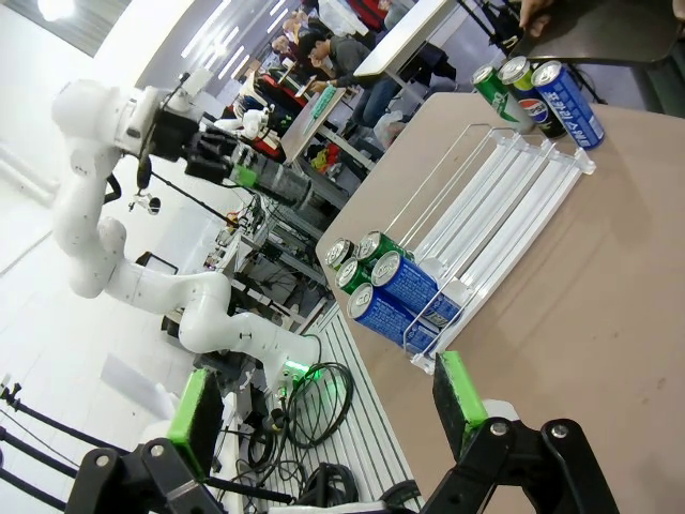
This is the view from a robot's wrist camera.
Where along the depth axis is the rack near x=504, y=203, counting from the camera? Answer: 56.5 cm
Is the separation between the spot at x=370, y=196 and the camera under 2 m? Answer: Yes
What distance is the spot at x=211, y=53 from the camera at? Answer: 440.6 cm
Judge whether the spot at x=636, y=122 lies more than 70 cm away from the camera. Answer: No
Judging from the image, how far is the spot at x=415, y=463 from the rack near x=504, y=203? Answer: 40.1 cm
